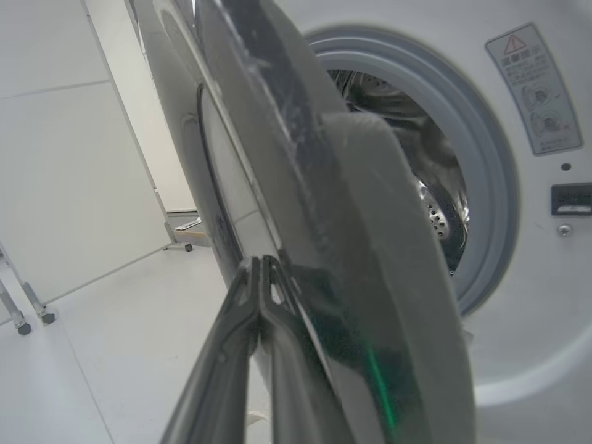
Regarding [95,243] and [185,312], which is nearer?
[185,312]

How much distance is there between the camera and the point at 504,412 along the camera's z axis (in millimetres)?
289

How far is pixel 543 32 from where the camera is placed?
0.18m

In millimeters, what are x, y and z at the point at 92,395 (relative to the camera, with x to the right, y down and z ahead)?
(-621, 534, 852)

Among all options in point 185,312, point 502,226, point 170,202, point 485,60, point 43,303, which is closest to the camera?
point 485,60

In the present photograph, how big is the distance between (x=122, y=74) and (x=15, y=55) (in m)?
0.57

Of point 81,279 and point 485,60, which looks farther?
point 81,279

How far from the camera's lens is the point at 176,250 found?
85.97 inches

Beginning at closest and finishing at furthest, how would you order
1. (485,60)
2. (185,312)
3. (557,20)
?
1. (557,20)
2. (485,60)
3. (185,312)

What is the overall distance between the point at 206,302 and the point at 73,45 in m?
1.65

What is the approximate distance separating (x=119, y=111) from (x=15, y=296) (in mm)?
1252

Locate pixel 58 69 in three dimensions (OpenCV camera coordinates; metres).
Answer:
(-1.329, -0.859, 1.530)

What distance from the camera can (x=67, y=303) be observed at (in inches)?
65.33

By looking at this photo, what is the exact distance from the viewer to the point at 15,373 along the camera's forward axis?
1039 millimetres

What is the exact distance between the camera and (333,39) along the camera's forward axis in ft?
0.89

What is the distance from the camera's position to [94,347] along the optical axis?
111.6 cm

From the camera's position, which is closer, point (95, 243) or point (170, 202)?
point (95, 243)

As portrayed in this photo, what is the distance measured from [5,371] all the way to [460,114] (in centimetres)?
168.8

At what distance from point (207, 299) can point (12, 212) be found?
1204 mm

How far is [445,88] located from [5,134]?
6.623 ft

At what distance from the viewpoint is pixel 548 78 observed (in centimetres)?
19.6

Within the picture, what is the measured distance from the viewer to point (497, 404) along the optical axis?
291 mm

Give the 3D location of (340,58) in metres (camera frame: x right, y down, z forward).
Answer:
(0.038, -0.144, 0.272)
